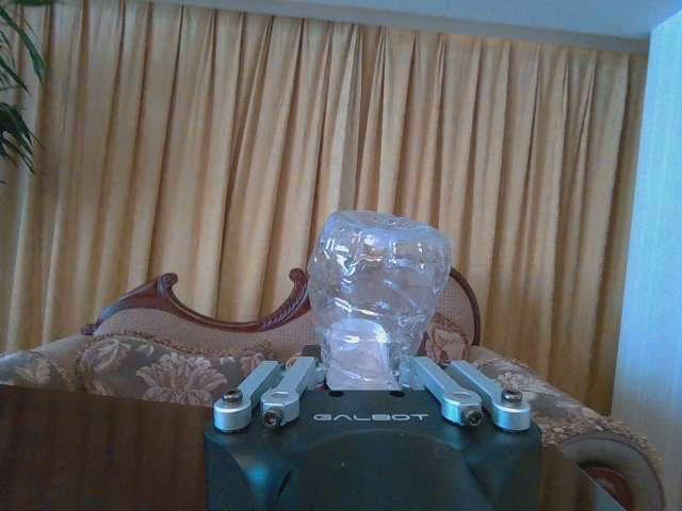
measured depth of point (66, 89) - 90.6 in.
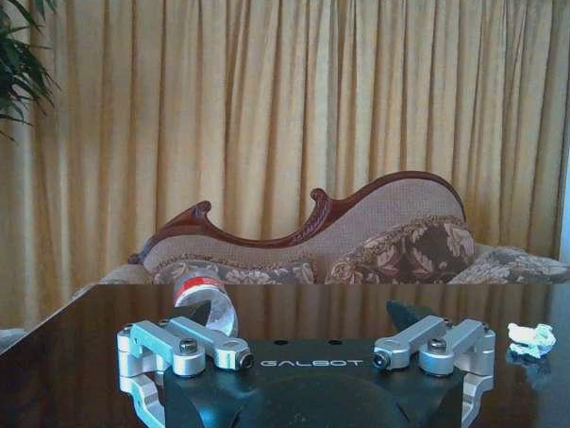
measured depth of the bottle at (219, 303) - 15.0 in.
